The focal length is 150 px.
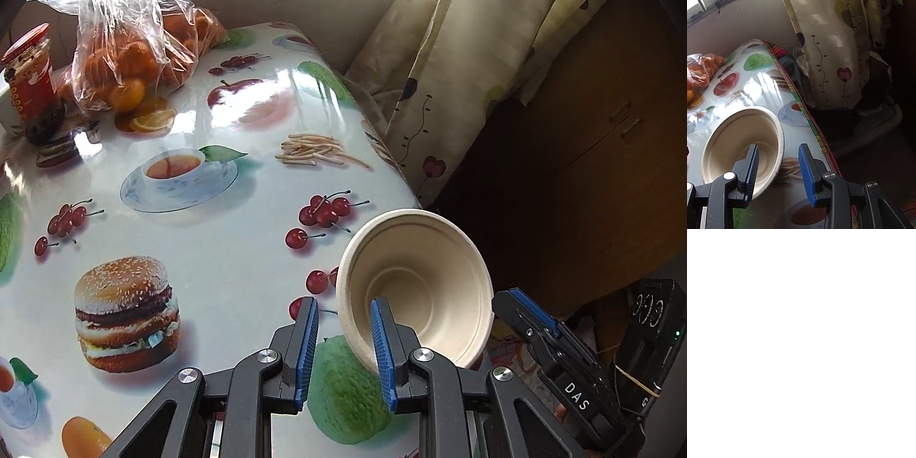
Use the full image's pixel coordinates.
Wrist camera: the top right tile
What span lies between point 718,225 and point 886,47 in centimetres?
80.5

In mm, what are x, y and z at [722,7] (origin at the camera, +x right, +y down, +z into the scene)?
(-292, -425, 391)

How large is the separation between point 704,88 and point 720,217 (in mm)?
438

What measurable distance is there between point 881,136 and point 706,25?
0.859 metres

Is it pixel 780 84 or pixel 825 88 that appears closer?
pixel 780 84

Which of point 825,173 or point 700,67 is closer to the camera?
point 825,173

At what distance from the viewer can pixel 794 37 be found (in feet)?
1.911

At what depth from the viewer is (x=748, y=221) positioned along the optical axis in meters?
0.143

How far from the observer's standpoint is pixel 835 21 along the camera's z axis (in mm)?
282

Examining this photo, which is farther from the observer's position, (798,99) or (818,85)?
(818,85)

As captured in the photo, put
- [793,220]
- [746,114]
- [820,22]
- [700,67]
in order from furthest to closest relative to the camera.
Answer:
[700,67]
[820,22]
[746,114]
[793,220]

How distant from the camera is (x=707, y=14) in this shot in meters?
0.386

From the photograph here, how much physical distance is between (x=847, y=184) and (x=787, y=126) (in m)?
0.155

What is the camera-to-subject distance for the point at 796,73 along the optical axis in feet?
1.736

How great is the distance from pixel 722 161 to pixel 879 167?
1.910ft

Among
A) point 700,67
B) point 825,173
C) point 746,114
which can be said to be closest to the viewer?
point 825,173

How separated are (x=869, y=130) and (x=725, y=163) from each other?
52.8 centimetres

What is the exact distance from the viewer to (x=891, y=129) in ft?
1.797

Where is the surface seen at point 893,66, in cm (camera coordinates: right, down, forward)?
(43.7, -21.3, 55.3)

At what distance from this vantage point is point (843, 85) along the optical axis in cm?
38.8

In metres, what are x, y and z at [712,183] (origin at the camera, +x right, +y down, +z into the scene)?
(-0.047, 0.039, 0.063)

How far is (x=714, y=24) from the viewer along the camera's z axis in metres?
0.424

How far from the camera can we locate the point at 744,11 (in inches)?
17.21
